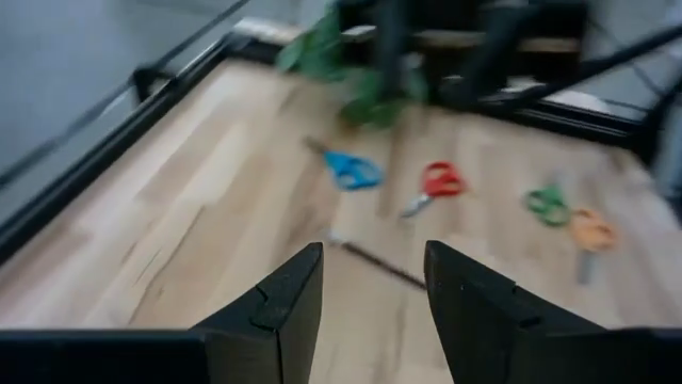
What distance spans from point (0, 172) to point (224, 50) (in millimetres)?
1497

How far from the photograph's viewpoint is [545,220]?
43.1 cm

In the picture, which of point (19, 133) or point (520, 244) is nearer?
point (520, 244)

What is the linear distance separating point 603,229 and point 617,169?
0.166 meters

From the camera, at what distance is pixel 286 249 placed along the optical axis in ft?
1.169

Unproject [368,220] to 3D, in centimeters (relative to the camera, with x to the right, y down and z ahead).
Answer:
(2.8, 2.9, 39.7)

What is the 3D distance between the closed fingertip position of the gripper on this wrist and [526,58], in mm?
205

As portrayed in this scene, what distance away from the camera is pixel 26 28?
2267 mm

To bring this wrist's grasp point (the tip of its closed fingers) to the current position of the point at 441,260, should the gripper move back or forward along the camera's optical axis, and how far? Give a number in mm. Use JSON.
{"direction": "back", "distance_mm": 19}

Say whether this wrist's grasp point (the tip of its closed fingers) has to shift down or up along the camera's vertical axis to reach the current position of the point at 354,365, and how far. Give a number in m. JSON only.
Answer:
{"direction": "down", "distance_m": 0.121}

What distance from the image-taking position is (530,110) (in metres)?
0.582

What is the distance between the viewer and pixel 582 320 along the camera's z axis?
0.199ft

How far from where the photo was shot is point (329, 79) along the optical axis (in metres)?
0.485

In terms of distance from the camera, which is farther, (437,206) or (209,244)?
(437,206)

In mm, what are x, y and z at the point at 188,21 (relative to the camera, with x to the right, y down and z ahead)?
(-1210, -1340, 2652)

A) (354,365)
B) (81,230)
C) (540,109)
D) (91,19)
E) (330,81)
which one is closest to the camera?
(354,365)

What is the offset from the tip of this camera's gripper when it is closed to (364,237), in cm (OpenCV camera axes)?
(1.3, 2.7, 27.0)

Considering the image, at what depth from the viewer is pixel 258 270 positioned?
33.6 centimetres

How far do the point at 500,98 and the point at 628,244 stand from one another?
286 mm

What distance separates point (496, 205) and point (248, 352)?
44.7 centimetres

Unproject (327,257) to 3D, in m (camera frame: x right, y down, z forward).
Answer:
(-0.017, 0.064, 0.356)

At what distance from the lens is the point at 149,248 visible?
1.101 ft

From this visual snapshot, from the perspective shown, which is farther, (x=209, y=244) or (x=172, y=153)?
(x=172, y=153)

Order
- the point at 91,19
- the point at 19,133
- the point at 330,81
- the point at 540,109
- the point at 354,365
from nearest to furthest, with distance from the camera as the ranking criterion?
1. the point at 354,365
2. the point at 330,81
3. the point at 540,109
4. the point at 19,133
5. the point at 91,19

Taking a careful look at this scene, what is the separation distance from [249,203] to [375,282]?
6.53 inches

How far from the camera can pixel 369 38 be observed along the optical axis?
28.9cm

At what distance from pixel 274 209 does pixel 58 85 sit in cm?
220.9
